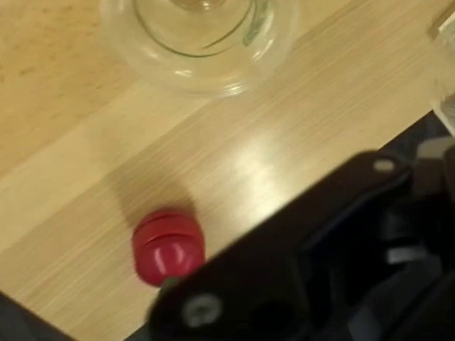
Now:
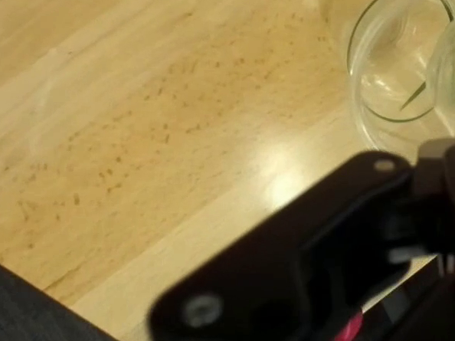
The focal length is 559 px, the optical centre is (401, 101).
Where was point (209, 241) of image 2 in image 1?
[52, 180]
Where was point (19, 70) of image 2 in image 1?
out of view
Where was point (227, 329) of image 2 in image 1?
on the gripper
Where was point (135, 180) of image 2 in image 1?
out of view
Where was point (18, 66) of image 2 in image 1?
out of view
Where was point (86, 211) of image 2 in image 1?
out of view
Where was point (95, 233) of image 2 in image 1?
out of view
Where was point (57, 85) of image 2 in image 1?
out of view
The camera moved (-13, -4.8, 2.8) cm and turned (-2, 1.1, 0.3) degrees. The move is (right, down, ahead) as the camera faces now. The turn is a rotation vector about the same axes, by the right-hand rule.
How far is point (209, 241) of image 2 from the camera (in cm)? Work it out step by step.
In image 1: (52, 180)
Lens distortion: small
With the camera's turn undone = (52, 180) rotated by (2, -1.1, -0.3) degrees = (39, 163)
Shift in x = 39 − 209 = -170 px
Pixels from centre = 39 − 401 = -362 px
Depth = (focal length × move right − pixels from centre × move ahead) / shift = (559 × (-13) − (-362) × 2.8) / (-170) = (-7267 − (-1013.6)) / (-170) = -6253.4 / (-170) = 36.8 cm
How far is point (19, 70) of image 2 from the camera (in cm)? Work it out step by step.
In image 1: out of view, so can't triangulate
Estimated depth ≈ 28.6 cm
